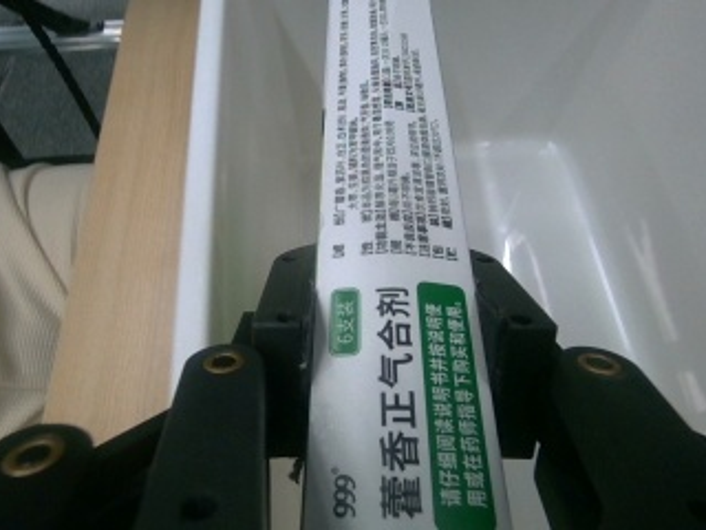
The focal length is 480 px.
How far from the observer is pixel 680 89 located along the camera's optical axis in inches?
7.50

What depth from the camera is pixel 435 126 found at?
0.105 meters

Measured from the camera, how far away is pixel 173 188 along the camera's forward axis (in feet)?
0.900

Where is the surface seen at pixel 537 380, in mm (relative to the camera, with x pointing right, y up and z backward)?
(29, -18, -77)

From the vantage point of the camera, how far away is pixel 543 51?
0.766ft

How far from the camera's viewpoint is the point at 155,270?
0.827 ft

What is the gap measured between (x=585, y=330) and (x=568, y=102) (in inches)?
4.69

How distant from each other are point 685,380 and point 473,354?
18.9 cm

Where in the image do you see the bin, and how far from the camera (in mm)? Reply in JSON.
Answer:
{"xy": [627, 210], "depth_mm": 235}

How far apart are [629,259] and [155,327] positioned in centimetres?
23.7

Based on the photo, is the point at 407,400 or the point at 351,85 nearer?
the point at 407,400

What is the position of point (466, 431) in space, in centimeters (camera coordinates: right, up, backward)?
(1.6, -2.4, -7.0)

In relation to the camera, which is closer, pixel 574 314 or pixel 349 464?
pixel 349 464

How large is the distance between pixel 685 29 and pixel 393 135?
0.154 metres

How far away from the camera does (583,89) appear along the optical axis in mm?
245

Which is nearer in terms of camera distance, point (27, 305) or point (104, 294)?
point (104, 294)

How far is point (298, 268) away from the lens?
0.304 feet

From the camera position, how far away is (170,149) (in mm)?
286

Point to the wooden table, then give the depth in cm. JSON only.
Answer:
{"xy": [126, 221], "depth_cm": 26.5}
